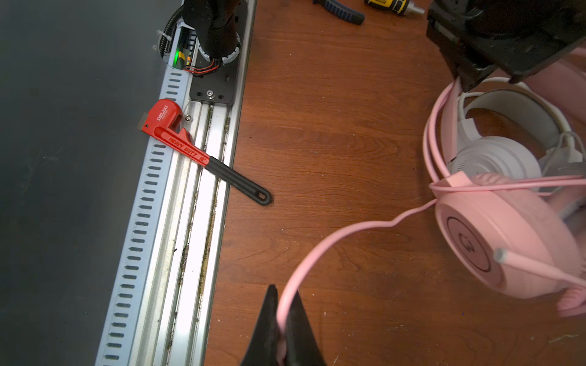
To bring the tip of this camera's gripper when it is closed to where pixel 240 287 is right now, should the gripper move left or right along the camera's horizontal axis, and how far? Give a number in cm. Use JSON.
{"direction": "left", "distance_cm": 5.6}

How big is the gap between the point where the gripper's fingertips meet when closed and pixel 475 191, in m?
0.200

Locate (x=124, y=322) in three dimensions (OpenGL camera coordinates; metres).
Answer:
(-0.206, -0.179, -0.271)

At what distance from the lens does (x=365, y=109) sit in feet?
1.192

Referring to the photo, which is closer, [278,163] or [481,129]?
[278,163]

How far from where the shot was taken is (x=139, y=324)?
0.891 feet

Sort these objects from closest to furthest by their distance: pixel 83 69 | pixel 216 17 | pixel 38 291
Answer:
1. pixel 216 17
2. pixel 38 291
3. pixel 83 69

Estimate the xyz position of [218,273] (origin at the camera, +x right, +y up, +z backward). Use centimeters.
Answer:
(-8.9, -12.7, -29.4)

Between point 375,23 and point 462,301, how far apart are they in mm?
475

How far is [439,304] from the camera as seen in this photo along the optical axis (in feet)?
0.998

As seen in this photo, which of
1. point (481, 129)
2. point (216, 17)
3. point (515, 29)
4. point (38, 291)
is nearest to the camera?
point (515, 29)

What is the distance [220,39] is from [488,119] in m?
0.484

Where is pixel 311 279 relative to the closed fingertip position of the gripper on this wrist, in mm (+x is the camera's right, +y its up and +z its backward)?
(45, -88, -205)

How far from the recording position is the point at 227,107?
0.346 meters

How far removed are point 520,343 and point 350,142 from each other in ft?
1.213

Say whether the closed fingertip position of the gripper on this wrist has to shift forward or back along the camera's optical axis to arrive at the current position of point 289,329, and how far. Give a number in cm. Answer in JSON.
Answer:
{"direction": "back", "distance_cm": 2.8}

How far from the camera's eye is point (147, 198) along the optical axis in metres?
0.305

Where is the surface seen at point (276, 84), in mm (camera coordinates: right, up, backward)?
(-8, 155, -362)

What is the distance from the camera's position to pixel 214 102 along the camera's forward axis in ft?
1.104

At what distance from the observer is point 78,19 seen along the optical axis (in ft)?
1.164

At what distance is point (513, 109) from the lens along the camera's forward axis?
0.353 meters

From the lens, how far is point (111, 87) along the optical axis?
1.097 feet

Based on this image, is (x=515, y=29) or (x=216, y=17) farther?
(x=216, y=17)

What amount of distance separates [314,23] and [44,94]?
47.0 cm

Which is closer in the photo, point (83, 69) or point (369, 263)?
point (369, 263)

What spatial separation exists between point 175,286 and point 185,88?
0.938ft

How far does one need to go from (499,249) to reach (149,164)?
0.410 metres
